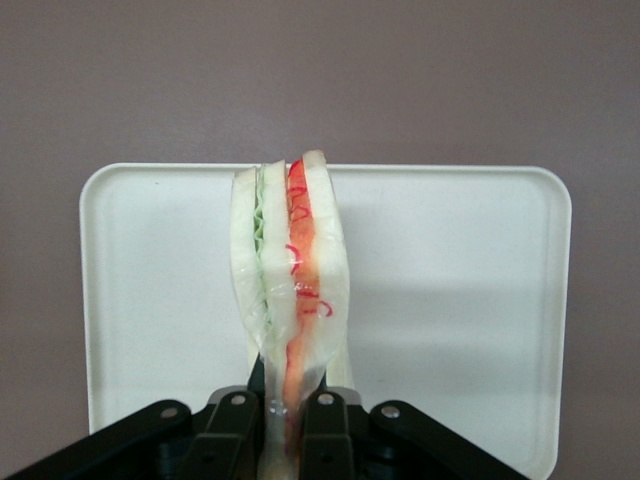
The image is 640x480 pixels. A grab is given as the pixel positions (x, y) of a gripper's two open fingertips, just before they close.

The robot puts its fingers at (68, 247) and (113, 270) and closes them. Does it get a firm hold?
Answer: Yes

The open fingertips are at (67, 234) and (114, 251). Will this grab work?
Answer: Yes

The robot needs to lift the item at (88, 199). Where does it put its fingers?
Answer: [[69, 226], [113, 254]]

